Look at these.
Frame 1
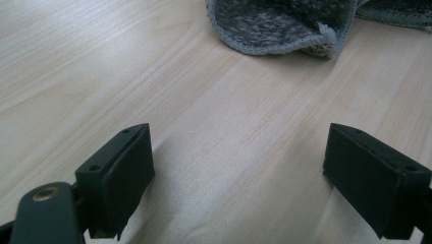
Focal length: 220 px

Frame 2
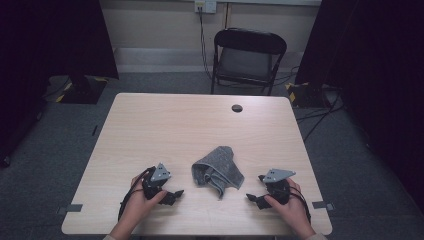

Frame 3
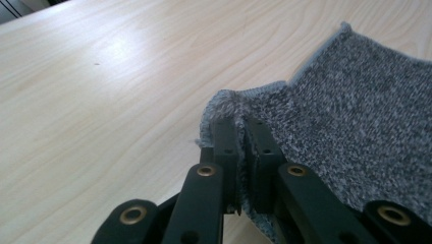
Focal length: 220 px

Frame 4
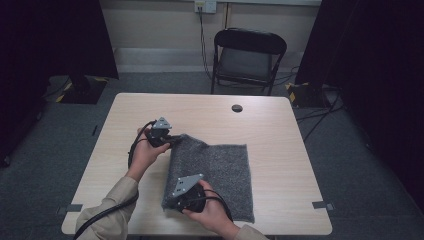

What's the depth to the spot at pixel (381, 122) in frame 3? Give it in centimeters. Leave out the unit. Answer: 18.3
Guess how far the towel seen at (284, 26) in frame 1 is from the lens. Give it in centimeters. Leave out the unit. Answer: 13.3
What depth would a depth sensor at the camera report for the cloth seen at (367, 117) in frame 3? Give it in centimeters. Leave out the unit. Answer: 18.6
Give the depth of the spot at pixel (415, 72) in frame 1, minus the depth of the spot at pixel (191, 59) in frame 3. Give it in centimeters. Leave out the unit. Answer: -9.8
